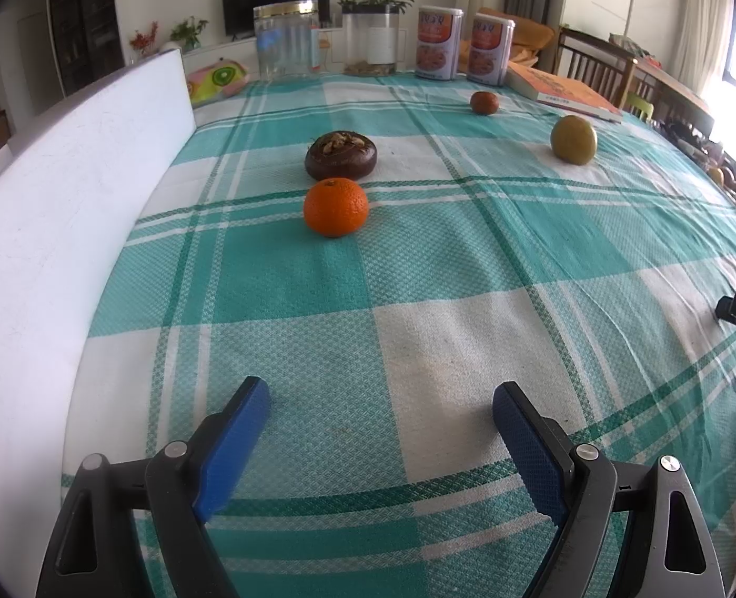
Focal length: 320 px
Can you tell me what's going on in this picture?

A two-fingered gripper reaches over a table with a checked cloth, where some round fruit-like items, a dark brown round item, containers and a book are laid out.

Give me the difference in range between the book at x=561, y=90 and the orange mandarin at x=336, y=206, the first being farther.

By about 0.221 meters.

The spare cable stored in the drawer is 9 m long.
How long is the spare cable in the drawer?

The spare cable is 9 m long.

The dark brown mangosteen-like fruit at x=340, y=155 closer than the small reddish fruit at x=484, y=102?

Yes

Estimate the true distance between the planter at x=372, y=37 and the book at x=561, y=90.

I get 0.312 meters.

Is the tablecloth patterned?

Yes, it has a checked pattern.

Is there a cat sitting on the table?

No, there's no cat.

